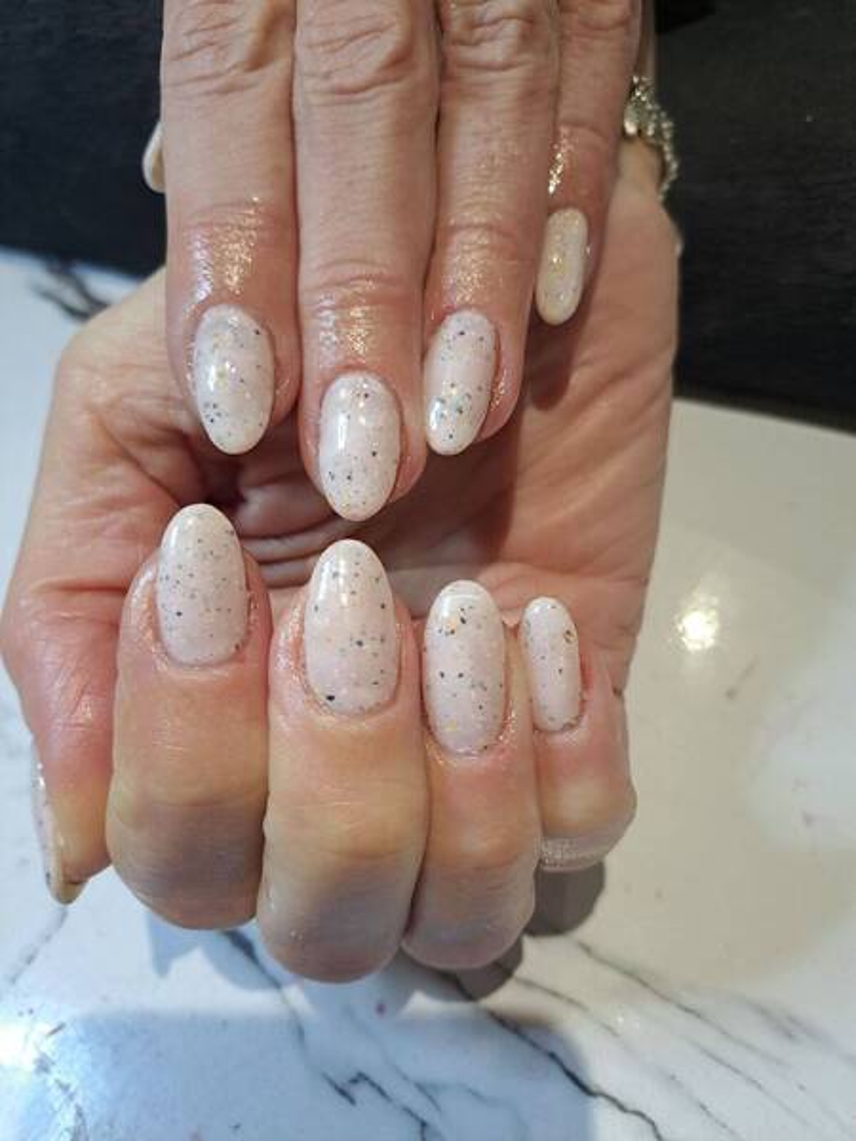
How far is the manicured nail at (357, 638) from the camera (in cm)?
11.5
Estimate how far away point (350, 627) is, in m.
0.113
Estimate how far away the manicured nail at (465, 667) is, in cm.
11.7
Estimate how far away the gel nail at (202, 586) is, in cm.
11.4
